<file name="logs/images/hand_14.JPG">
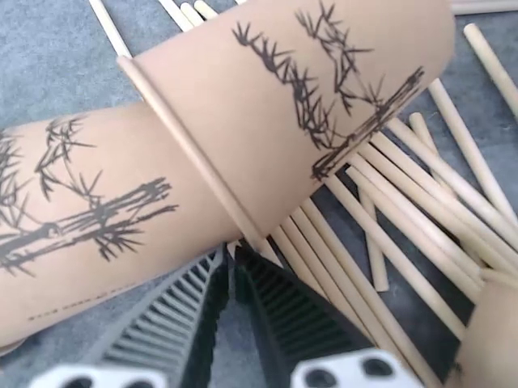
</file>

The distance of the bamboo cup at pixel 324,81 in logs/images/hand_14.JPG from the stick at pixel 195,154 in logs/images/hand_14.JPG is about 4.0 cm.
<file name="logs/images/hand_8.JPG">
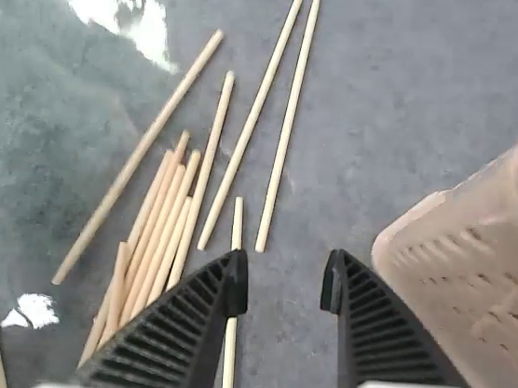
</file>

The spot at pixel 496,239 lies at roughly 11.4 cm from the camera.
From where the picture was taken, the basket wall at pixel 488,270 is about 12.9 cm away.
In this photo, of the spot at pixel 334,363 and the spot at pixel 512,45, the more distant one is the spot at pixel 512,45.
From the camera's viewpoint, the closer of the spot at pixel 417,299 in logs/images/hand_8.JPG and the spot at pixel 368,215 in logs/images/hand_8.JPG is the spot at pixel 417,299 in logs/images/hand_8.JPG.
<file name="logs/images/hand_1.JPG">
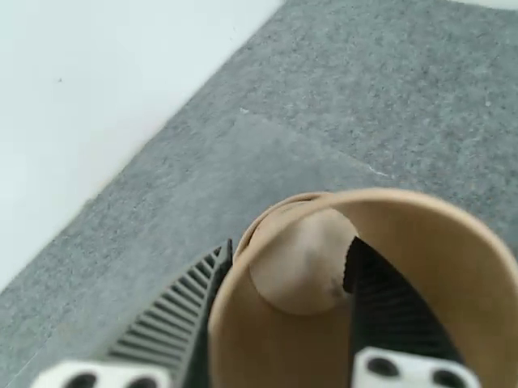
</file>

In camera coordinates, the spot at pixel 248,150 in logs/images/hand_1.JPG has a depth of 43.4 cm.
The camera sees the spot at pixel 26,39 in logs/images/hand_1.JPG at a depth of 33.8 cm.
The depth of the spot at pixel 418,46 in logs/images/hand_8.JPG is 29.4 cm.
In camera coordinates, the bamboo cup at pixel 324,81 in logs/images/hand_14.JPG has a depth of 9.7 cm.
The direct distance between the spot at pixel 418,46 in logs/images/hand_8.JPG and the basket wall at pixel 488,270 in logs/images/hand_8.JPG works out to 21.3 cm.
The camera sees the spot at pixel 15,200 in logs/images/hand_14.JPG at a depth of 9.1 cm.
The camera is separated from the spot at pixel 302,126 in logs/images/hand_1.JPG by 43.3 cm.
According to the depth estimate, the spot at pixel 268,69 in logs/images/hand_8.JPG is 29.2 cm from the camera.
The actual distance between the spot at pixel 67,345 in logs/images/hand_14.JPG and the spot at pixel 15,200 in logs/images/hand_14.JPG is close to 8.4 cm.
